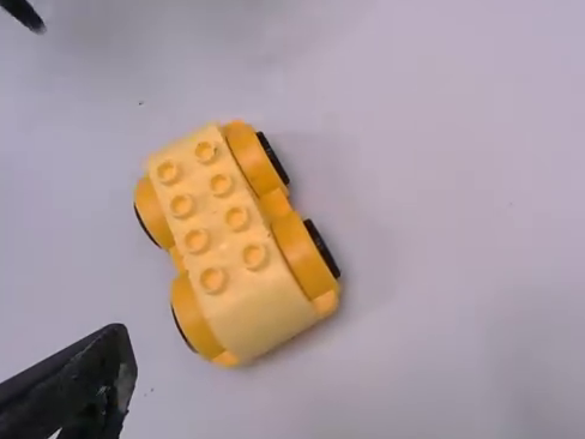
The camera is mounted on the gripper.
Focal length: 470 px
Measured at the fingertips, my distance to the studded yellow block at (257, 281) is 3.0 inches.
